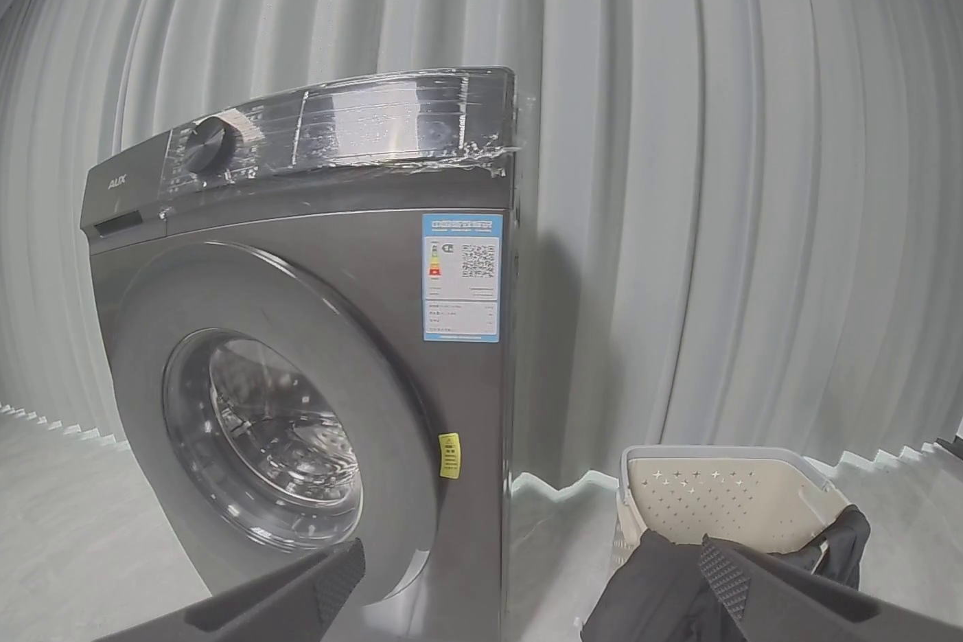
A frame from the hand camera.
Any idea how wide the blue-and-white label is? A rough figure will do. 0.07 m
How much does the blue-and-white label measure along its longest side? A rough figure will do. 0.11 m
